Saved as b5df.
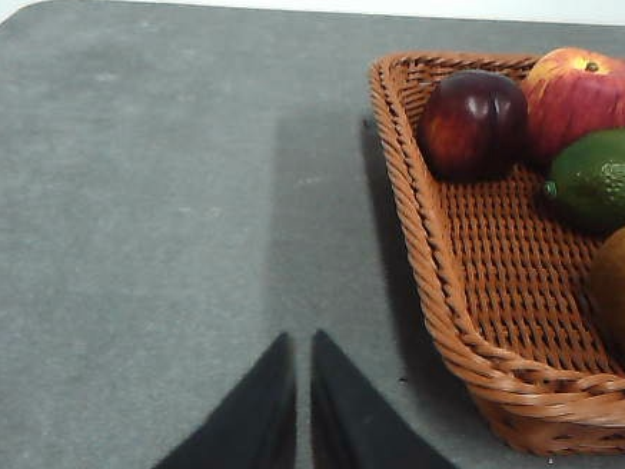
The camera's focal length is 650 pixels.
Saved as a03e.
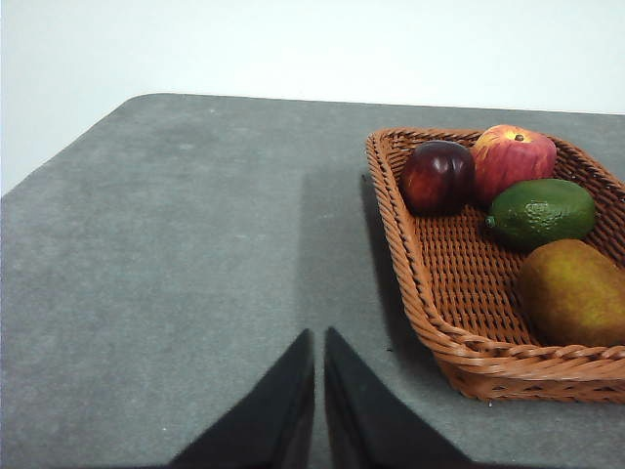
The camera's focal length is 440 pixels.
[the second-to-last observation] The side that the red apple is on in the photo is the right.
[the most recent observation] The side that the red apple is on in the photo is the right.
